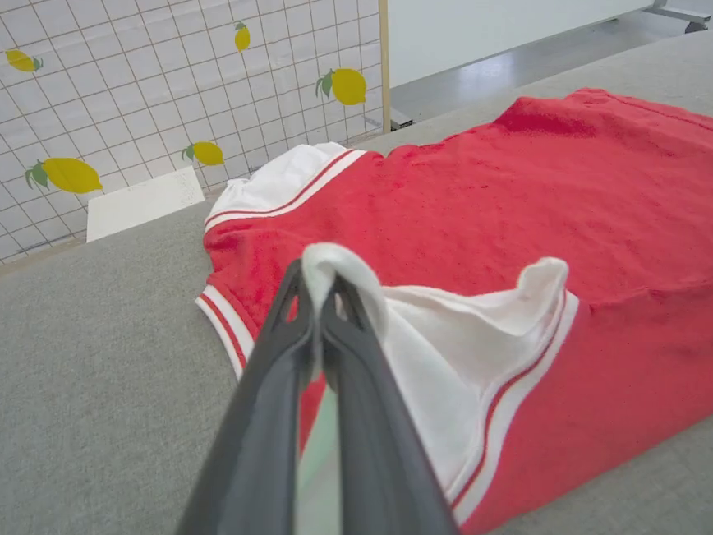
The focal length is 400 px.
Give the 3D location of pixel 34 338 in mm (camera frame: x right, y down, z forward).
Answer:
(-221, 50, 247)

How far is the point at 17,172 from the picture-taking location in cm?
63.2

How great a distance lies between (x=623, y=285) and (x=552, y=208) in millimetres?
72

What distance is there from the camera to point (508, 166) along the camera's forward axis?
0.33 meters

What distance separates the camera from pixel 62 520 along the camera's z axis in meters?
0.17

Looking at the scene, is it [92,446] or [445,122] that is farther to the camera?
[445,122]

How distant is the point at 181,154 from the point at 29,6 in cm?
33.5

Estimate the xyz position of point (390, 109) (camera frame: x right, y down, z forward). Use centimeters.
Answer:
(8.6, -40.6, 101.8)

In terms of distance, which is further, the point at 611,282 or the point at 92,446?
the point at 611,282

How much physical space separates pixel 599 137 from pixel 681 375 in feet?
0.71

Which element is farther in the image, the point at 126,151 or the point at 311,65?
the point at 311,65

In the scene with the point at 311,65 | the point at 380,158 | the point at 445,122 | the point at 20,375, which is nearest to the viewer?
the point at 20,375

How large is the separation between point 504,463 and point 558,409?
0.04 metres

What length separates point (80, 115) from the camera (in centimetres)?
62.6

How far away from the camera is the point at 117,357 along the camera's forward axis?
0.23 m

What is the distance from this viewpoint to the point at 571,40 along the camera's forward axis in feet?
4.30

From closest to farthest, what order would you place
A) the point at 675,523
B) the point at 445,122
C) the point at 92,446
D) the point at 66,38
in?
the point at 675,523
the point at 92,446
the point at 445,122
the point at 66,38

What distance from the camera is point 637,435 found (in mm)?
189

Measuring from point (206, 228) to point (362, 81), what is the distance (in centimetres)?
69.3

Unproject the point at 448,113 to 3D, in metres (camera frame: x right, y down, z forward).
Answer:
(0.096, -0.163, 0.426)

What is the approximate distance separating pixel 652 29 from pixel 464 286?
1648mm

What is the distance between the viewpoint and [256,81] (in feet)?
2.44

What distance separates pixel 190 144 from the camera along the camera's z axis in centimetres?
75.8
